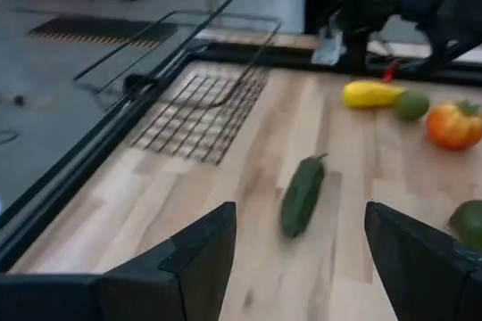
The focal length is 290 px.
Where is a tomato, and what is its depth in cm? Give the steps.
Pixel: (456, 119)
Edge pixels: (456, 102), (456, 149)
Apparent size = 149 - 102 = 47 px
Physical size ≈ 6.9 cm
Depth = focal length × physical size / apparent size = 290 × 6.9 / 47 = 42.6 cm
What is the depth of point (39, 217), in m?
0.357
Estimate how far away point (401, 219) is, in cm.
8.8
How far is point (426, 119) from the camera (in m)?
0.503
